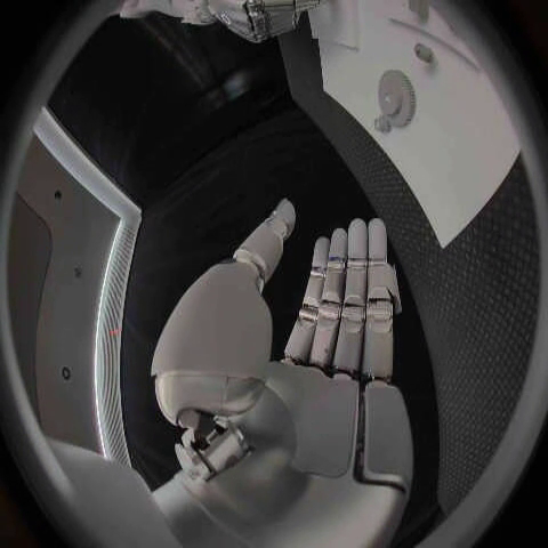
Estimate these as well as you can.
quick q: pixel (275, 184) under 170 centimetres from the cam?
Yes.
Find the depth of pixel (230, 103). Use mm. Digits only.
965
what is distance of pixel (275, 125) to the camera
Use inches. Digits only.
43.1
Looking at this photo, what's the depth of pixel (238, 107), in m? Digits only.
1.015
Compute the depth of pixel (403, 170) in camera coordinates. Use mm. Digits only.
148
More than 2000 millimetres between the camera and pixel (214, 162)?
No.
